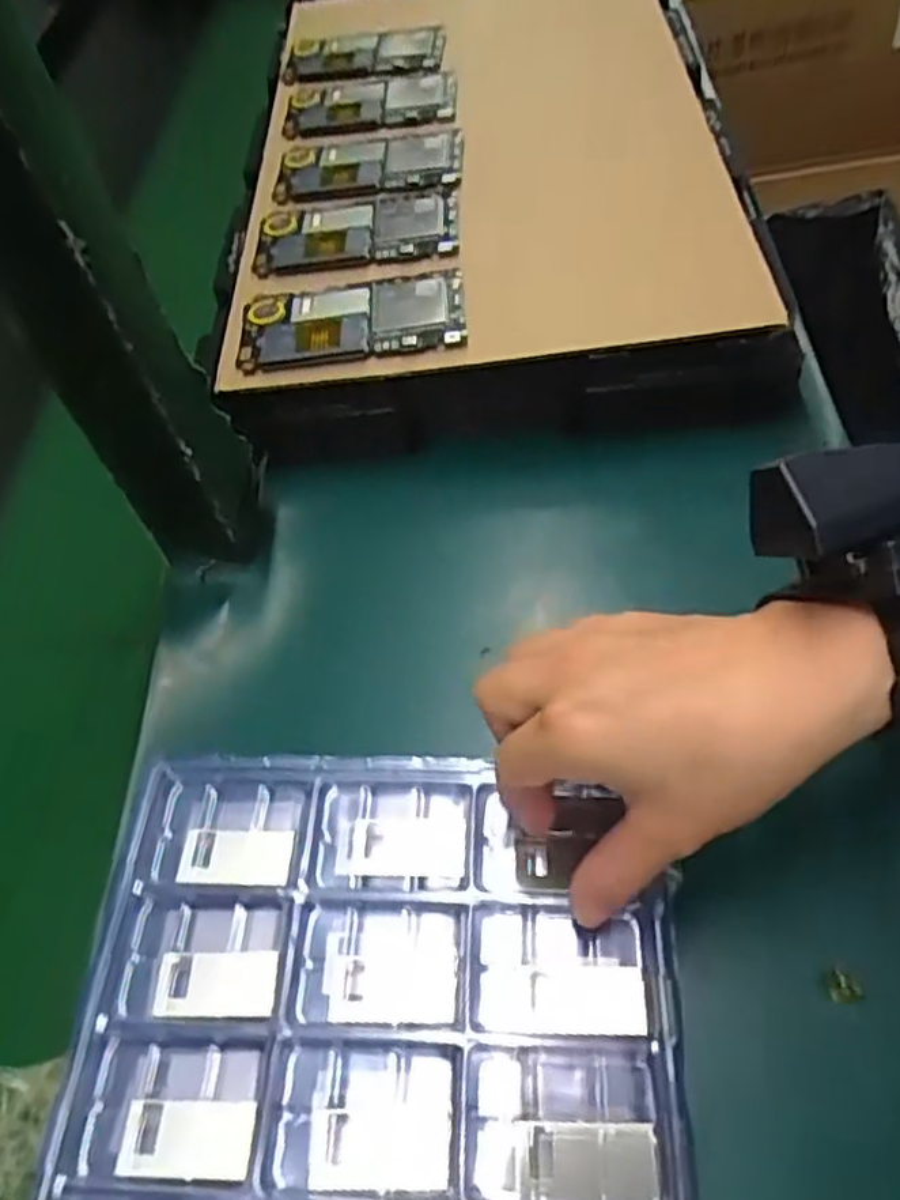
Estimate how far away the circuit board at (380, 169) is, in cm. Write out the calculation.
Endpoints: (276, 178), (463, 156)
Physical span: about 12.3 cm
Span in pixels = sqrt((463 - 276)^2 + (178 - 156)^2) = 188 px
Focal length: about 850 px
Distance from the camera = focal length * physical span / span in pixels = 850 * 12.3 / 188 = 55.6 cm
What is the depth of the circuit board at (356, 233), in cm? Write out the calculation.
Endpoints: (257, 245), (459, 222)
Physical span: about 12.3 cm
Span in pixels = sqrt((459 - 257)^2 + (245 - 222)^2) = 203 px
Distance from the camera = focal length * physical span / span in pixels = 850 * 12.3 / 203 = 51.5 cm
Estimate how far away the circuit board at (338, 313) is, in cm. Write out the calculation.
Endpoints: (240, 338), (464, 308)
Physical span: about 12.4 cm
Span in pixels = sqrt((464 - 240)^2 + (338 - 308)^2) = 226 px
Distance from the camera = focal length * physical span / span in pixels = 850 * 12.4 / 226 = 46.6 cm
